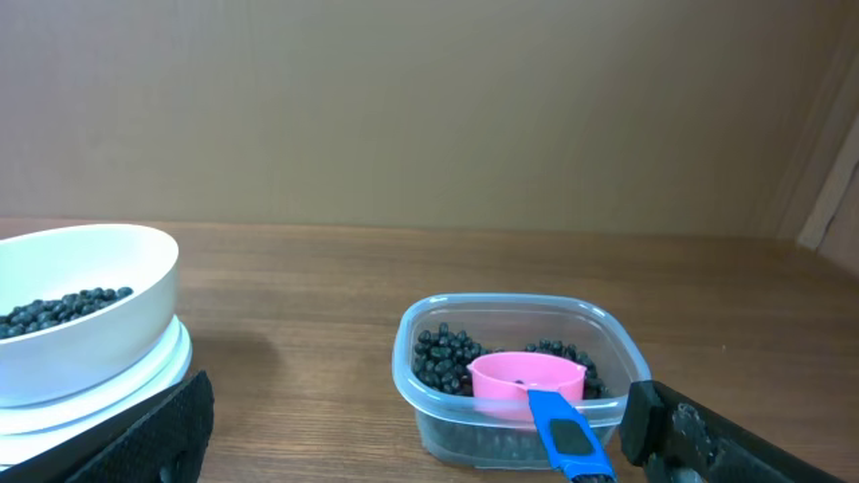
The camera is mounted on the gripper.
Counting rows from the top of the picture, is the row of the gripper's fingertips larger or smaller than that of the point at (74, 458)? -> The row number is smaller for the gripper's fingertips.
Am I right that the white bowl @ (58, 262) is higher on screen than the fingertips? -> Yes.
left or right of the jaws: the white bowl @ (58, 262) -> From what I can see, left.
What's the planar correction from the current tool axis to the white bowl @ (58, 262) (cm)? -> Move the gripper 30.7 cm left and 9.4 cm down.
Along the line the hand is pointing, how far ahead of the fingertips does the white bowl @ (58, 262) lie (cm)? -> It's 24.5 cm.
